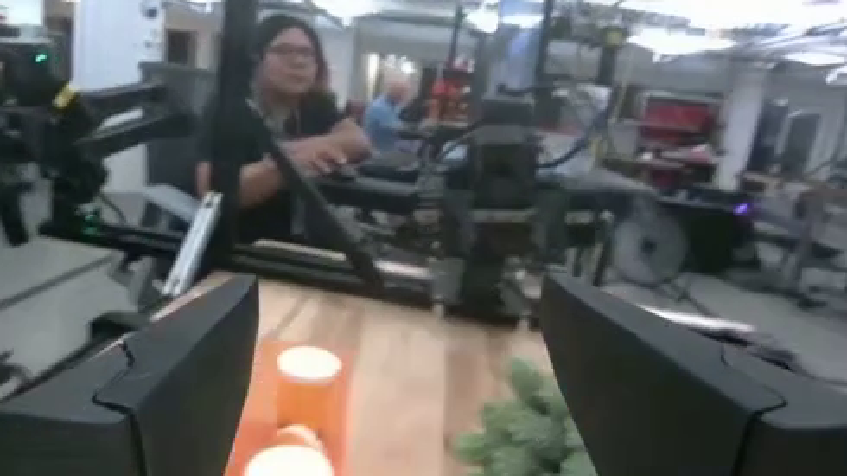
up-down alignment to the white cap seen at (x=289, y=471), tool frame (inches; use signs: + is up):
-7.2
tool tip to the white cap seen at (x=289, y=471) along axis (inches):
5.0
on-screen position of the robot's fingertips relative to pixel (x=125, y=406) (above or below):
above
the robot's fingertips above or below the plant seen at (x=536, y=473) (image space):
above
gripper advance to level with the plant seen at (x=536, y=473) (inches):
4.3
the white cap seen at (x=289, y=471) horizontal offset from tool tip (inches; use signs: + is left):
1.6
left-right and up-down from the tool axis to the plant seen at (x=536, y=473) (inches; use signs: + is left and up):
-3.2, -6.5
